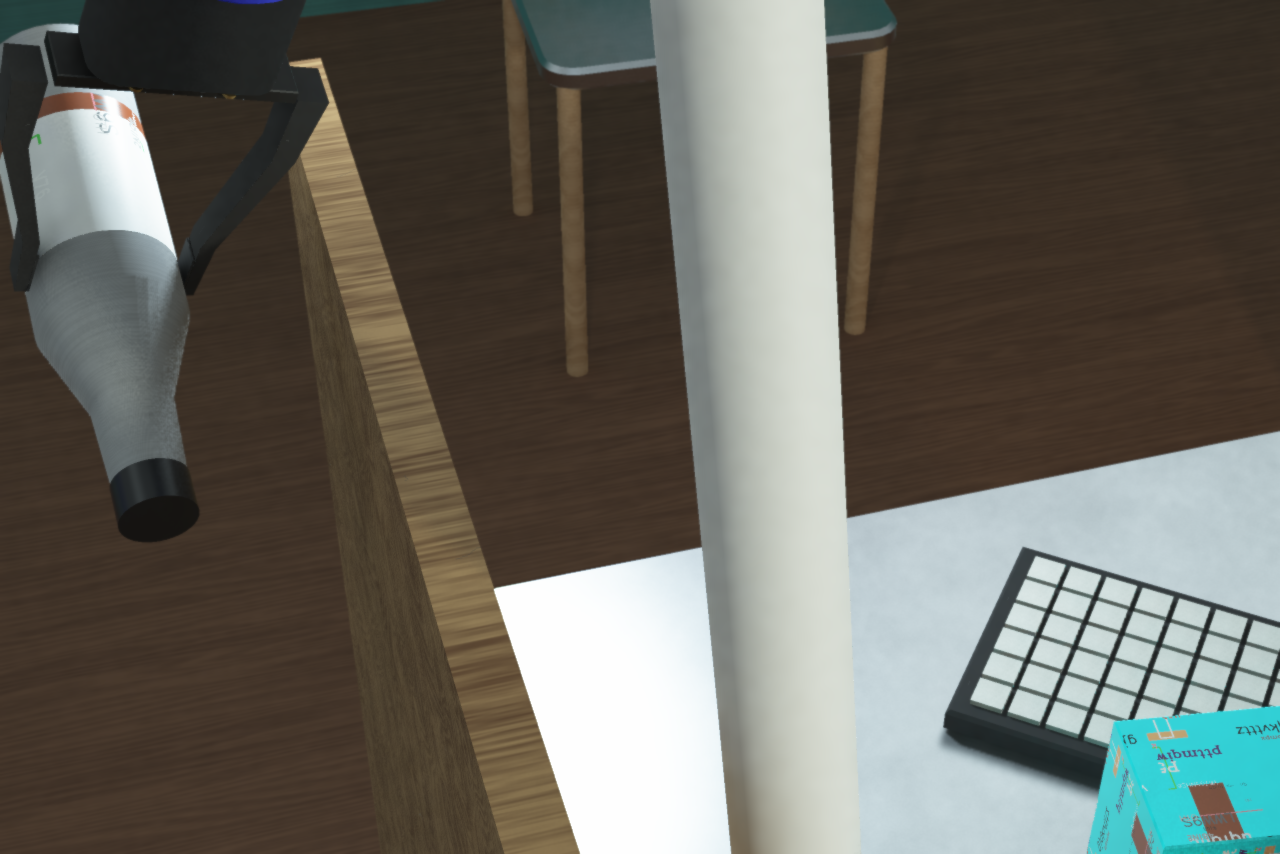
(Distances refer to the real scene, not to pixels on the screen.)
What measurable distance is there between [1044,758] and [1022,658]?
56 millimetres

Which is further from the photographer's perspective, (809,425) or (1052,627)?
(1052,627)

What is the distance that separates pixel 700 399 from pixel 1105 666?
0.571 meters

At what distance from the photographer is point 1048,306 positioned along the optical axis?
284.7 cm

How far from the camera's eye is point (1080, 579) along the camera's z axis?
1086mm

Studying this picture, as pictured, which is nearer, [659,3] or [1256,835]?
[659,3]

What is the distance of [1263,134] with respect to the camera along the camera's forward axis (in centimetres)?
317.4

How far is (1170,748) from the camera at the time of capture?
29.86 inches

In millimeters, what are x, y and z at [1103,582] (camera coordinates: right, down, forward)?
(241, 81, 1089)

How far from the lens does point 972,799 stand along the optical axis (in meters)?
0.997

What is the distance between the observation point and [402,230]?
2994mm

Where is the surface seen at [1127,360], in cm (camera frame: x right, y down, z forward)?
(64.1, -8.7, 275.6)

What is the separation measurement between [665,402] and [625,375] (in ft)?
0.250

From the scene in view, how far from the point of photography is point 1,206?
9.994ft

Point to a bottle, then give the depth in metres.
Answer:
(110,294), 0.795 metres

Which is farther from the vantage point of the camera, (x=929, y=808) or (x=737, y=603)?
(x=929, y=808)

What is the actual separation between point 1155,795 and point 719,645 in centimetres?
24.1

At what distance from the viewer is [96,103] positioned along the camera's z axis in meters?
0.850
